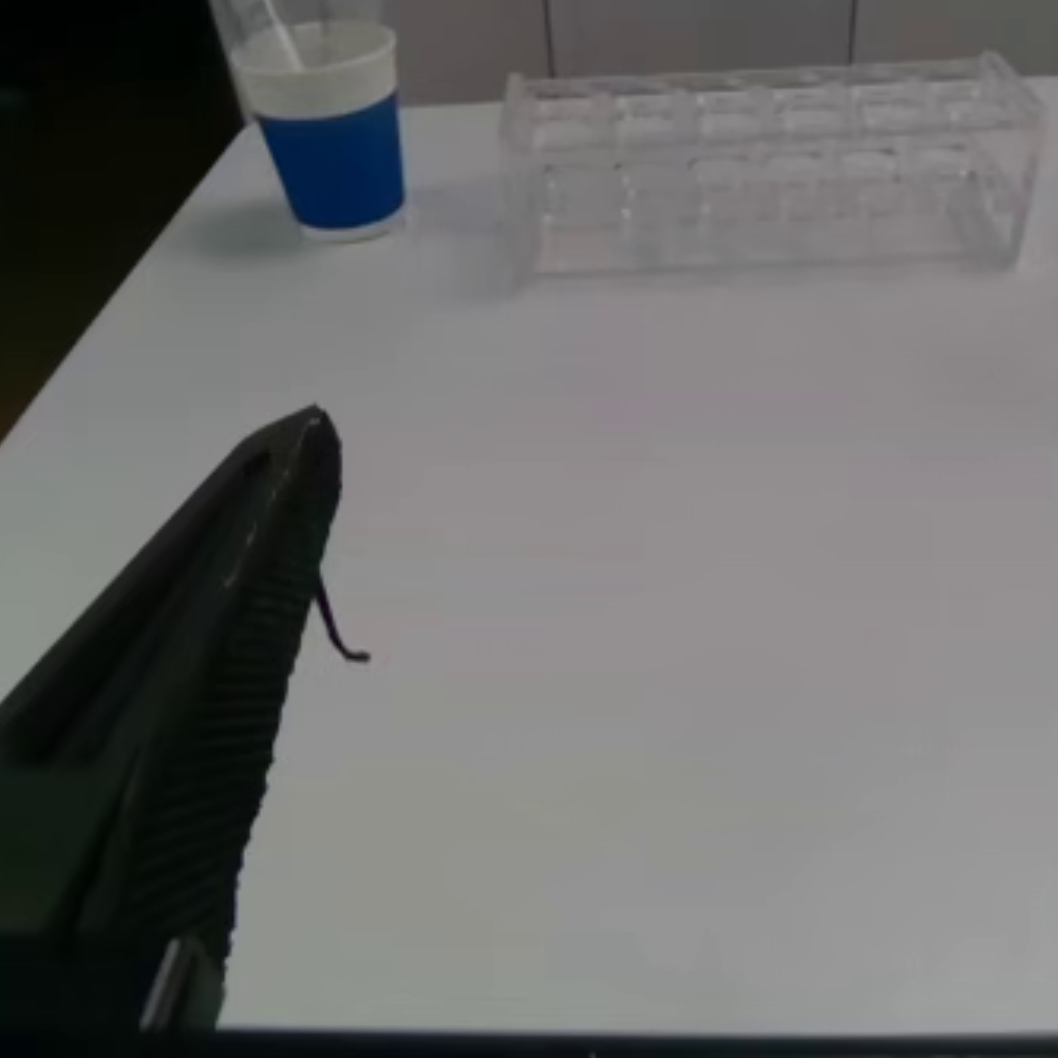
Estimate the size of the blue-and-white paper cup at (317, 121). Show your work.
Real size ~ 10.7 cm
Edges: (311, 22), (326, 240)
Size in the image = sqrt((326 - 311)**2 + (240 - 22)**2) = 219 px
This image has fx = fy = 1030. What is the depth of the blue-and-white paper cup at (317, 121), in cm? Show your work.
Depth = focal length * real size / size in the image = 1030 * 10.7 / 219 = 50.3 cm
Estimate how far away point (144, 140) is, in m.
2.71
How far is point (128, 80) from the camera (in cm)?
307.7
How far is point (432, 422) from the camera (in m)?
0.41
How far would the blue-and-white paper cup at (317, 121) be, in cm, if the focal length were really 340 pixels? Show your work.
Depth = focal length * real size / size in the image = 340 * 10.7 / 219 = 16.6 cm
